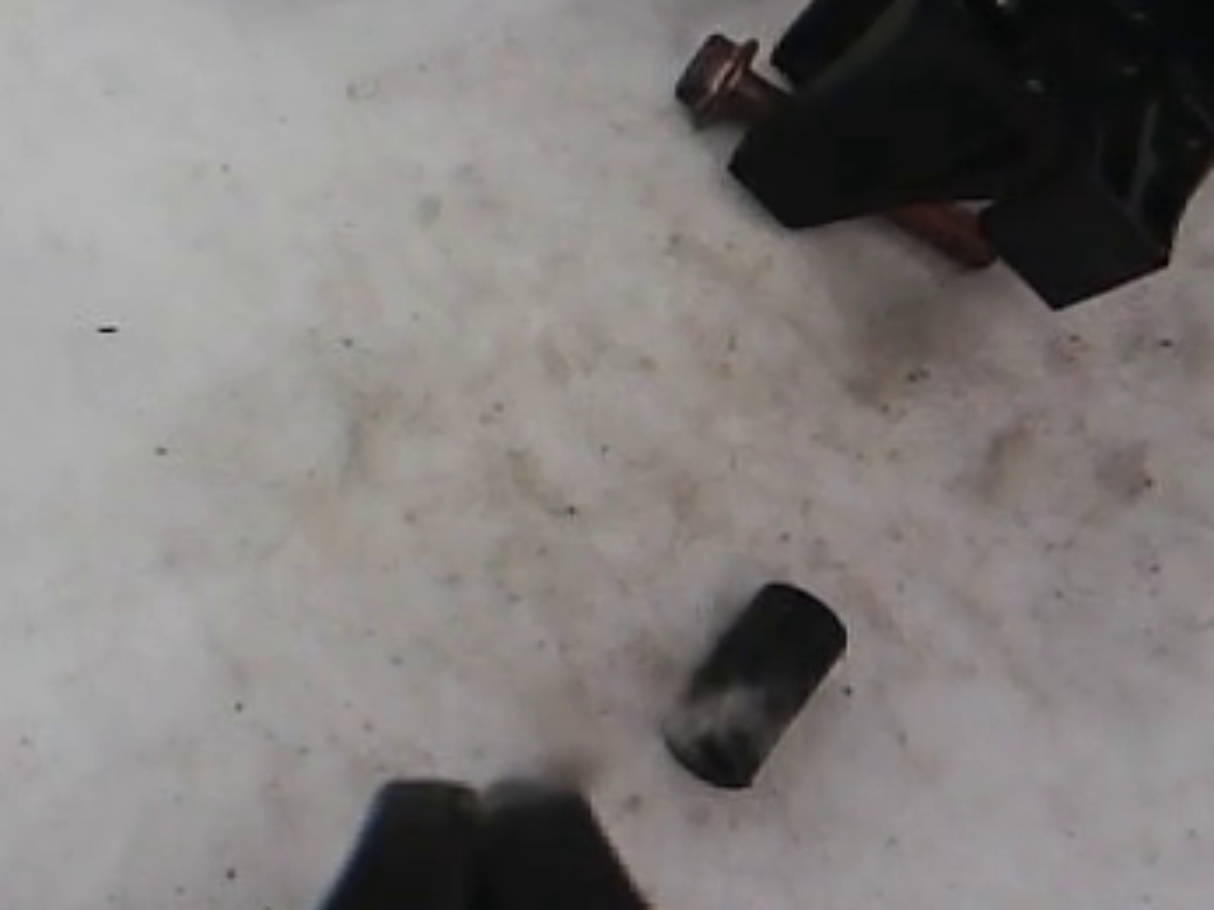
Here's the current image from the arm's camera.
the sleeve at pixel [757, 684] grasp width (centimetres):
2
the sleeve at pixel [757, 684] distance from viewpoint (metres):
0.29
